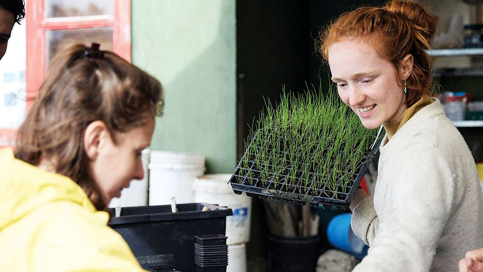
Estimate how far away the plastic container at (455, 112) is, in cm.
543.8
